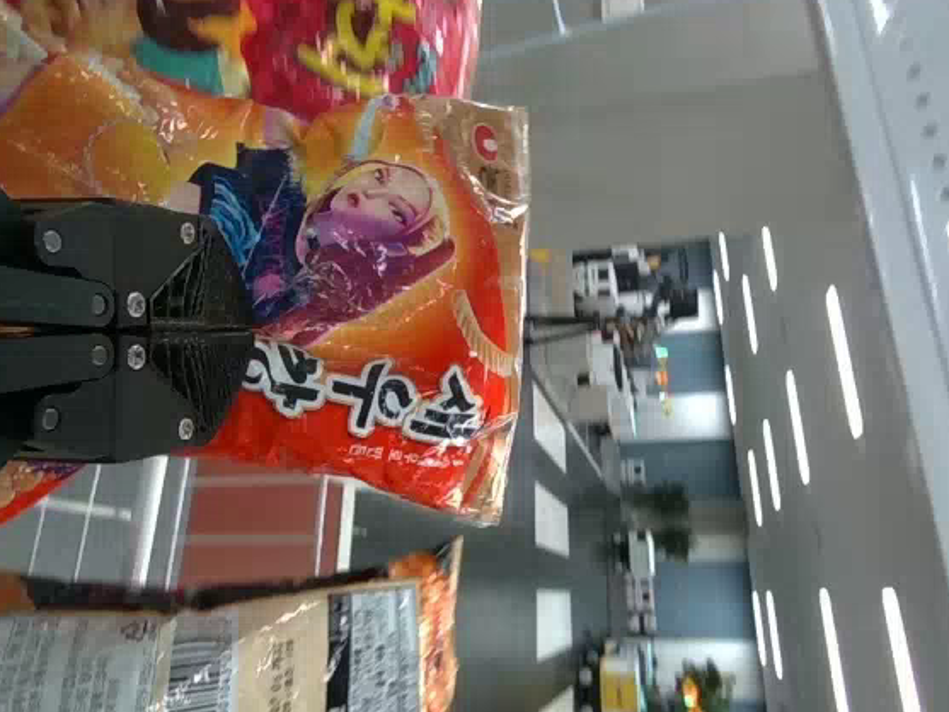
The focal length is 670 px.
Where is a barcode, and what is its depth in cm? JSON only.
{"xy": [200, 678], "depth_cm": 19.8}
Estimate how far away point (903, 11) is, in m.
0.312
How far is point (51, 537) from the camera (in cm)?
27.9
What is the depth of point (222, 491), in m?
0.325
